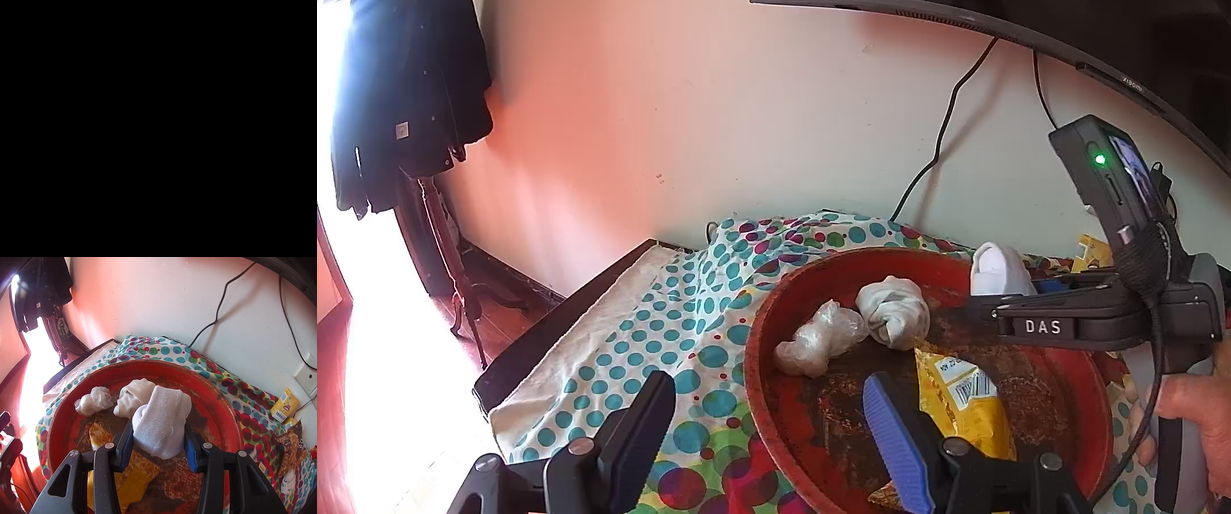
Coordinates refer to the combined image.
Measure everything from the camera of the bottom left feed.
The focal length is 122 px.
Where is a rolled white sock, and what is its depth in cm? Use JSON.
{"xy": [158, 421], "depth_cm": 8.6}
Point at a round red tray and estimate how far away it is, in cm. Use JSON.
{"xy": [224, 399], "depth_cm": 19.5}
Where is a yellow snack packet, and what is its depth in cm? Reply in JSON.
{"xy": [137, 478], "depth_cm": 12.0}
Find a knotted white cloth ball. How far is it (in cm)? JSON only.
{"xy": [128, 397], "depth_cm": 17.6}
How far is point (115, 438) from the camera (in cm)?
8.4
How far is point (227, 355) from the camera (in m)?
0.28
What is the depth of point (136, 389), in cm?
18.5
